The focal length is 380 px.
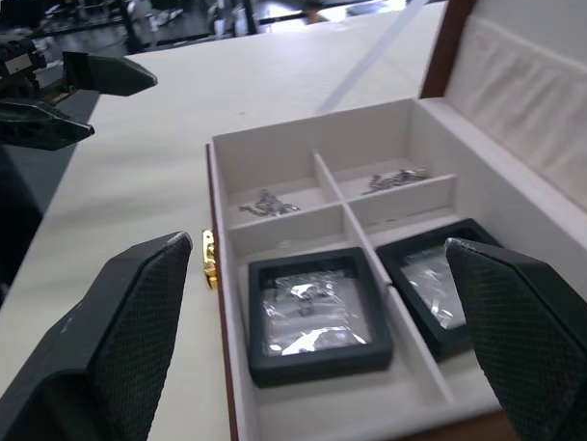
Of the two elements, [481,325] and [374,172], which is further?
[374,172]

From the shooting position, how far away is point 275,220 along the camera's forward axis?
0.239 m

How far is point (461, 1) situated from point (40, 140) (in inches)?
11.14

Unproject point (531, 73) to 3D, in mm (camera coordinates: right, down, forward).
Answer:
(136, -84, 212)

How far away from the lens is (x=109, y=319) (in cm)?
6.1

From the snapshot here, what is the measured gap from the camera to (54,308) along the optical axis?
0.789ft

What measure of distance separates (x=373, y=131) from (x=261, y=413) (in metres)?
0.215

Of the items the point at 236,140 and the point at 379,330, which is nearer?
the point at 379,330

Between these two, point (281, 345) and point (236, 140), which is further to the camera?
point (236, 140)

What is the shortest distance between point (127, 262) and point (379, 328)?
0.143 metres

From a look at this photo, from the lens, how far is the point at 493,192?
0.218 meters

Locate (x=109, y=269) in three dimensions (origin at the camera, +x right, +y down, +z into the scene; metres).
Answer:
(-0.036, 0.010, 0.072)

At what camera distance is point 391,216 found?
0.258 metres

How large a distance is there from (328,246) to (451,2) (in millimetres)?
188

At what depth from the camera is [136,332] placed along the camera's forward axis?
6.7cm

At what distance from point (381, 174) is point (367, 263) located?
112mm

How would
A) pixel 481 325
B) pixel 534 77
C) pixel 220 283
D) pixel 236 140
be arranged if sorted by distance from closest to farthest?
pixel 481 325, pixel 220 283, pixel 534 77, pixel 236 140

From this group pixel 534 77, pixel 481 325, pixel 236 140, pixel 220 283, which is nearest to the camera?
pixel 481 325

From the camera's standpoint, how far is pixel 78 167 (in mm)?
373

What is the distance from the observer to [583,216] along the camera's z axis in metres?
0.185

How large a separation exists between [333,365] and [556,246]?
0.399ft

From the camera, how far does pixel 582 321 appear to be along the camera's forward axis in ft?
0.205

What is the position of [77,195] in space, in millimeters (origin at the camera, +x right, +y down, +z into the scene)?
(-196, -23, 335)
